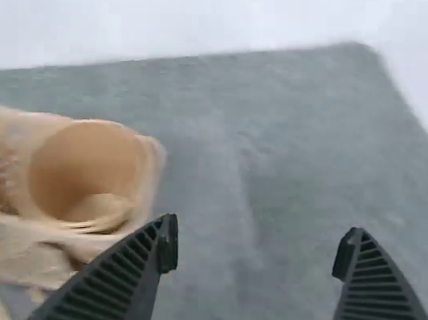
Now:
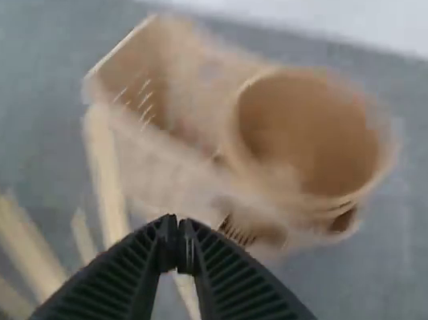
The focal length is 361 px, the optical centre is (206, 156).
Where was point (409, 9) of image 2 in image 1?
[204, 18]
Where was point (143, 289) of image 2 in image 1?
on the gripper
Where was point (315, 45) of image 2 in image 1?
[142, 70]
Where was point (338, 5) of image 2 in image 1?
[147, 32]
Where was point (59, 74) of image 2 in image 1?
out of view
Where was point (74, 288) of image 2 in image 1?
on the gripper
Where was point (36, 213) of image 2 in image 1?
out of view
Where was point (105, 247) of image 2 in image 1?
out of view
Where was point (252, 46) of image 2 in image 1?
[86, 88]
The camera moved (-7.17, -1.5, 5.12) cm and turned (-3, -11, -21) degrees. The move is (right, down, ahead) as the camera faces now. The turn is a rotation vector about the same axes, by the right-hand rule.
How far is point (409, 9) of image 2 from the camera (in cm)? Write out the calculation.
Match in image 1: (204, 18)
Lens distortion: small
Corrected for the turn = (204, 18) rotated by (3, 11, 21) degrees = (330, 13)
Disparity in x = 330 - 409 = -79 px
Pixels from centre = 330 - 206 = 124 px
Depth = (focal length * move right - pixels from centre * move ahead) / disparity = (361 * (-7.17) - 124 * 5.12) / (-79) = (-2588.37 - 634.88) / (-79) = -3223.25 / (-79) = 40.8 cm
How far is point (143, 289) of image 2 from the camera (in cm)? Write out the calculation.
Match in image 1: it moves with the camera, so can't triangulate
Estimated depth ~ 9.6 cm
